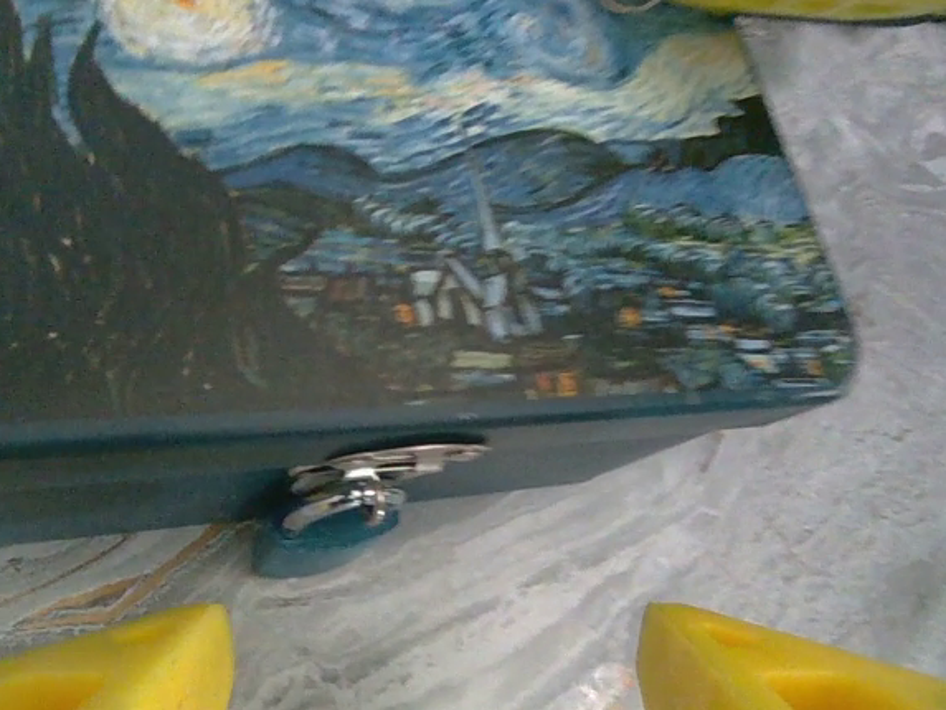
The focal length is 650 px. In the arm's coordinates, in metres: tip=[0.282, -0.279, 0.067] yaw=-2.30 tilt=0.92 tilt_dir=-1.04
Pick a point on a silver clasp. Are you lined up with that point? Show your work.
Silver clasp: pixel (385, 463)
Where the gripper would land if lowered vertically: (347, 652)
Offset right in the picture ≈ -0.011 m, after correcting for the viewing angle (in raw pixels, the point is right of the landing spot)
Offset up in the picture ≈ 0.023 m
Picture right, in the arm's axes = (cos(yaw), sin(yaw)) = (cos(-2.30), sin(-2.30)) = (-0.666, -0.746)
Picture up, in the arm's axes = (-sin(yaw), cos(yaw)) = (0.746, -0.666)
Move = offset right × picture right + offset up × picture up = -0.011 × (-0.666, -0.746) + 0.023 × (0.746, -0.666) = (0.024, -0.007) m
New position = tip + move = (0.282, -0.279) + (0.024, -0.007) = (0.306, -0.286) m
Length of the move = √(0.024² + (-0.007)²) = 0.025 m
Lined up (within 0.02 m)? 0.025 ≥ 0.02, so no
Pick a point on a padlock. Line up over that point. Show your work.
Padlock: pixel (329, 537)
Where the gripper would land if lowered vertically: (347, 652)
Offset right in the picture ≈ -0.011 m
Offset up in the picture ≈ 0.018 m
Picture right, in the arm's axes = (cos(yaw), sin(yaw)) = (cos(-2.30), sin(-2.30)) = (-0.666, -0.746)
Picture up, in the arm's axes = (-sin(yaw), cos(yaw)) = (0.746, -0.666)
Move = offset right × picture right + offset up × picture up = -0.011 × (-0.666, -0.746) + 0.018 × (0.746, -0.666) = (0.021, -0.004) m
New position = tip + move = (0.282, -0.279) + (0.021, -0.004) = (0.303, -0.283) m
Length of the move = √(0.021² + (-0.004)²) = 0.021 m
Lined up to begin with (within 0.02 m)? 0.021 ≥ 0.02, so no
